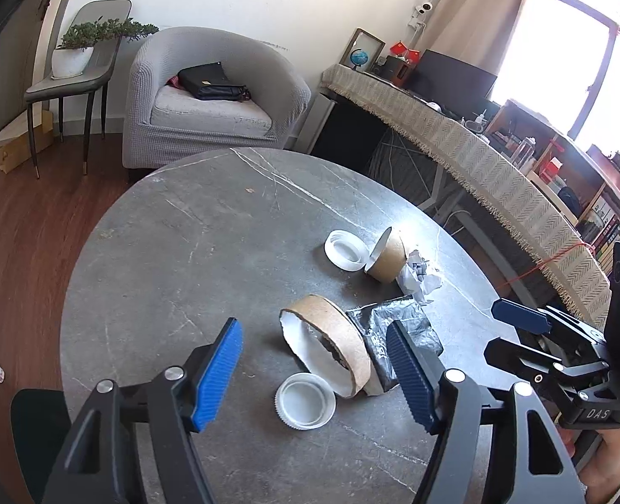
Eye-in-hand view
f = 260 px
Distance from the point at <372, 158> to the point at <267, 250>? (in cm)
172.6

Work out how far the point at <372, 158> is from the camera's viewpoint. (in cm)
171.4

Can you tell how far the point at <213, 361> is from the camera? (in cm)
7.9

